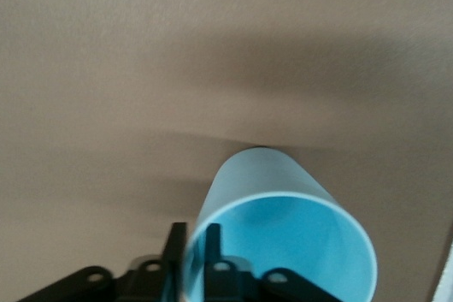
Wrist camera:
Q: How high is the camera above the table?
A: The lens's height over the table is 19.2 centimeters.
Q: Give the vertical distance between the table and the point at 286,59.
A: The point at 286,59 is 0.0 centimeters above the table.
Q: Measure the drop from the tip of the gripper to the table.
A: To bring its tips level with the table, the hand must descend 5.1 centimeters.
